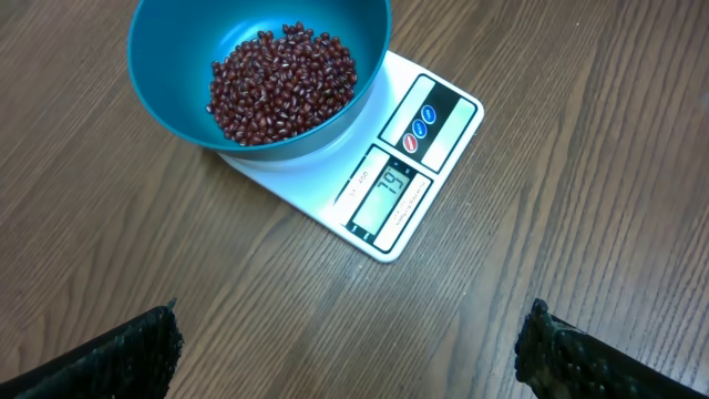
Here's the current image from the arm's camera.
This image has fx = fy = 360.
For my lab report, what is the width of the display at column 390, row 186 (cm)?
2.1 cm
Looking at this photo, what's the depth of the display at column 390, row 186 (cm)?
27.6 cm
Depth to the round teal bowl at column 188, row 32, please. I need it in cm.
26.7 cm
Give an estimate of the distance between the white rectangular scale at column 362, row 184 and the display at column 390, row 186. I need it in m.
0.021 m
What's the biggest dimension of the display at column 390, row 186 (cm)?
5.1 cm
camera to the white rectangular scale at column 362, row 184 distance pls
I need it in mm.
276 mm
